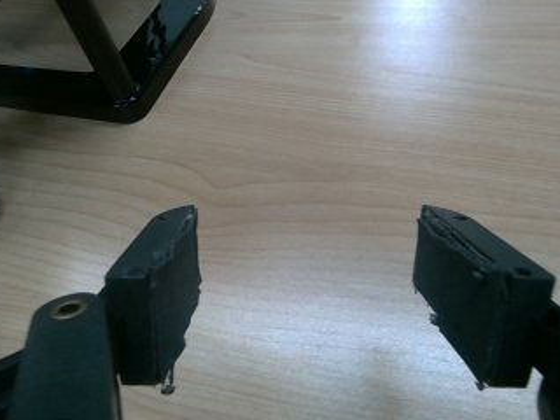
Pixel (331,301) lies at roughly 161 mm from the camera.
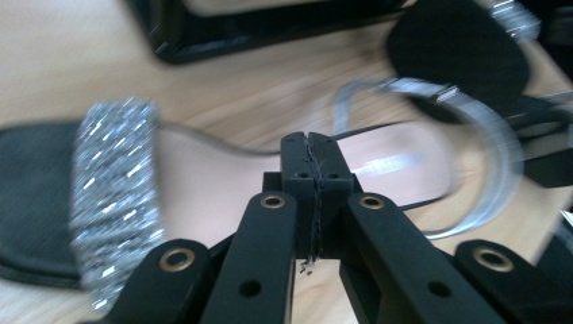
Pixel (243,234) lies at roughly 65 mm from the camera.
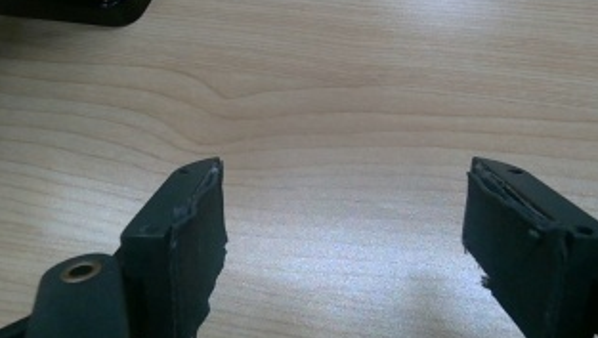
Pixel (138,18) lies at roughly 220 mm from the camera.
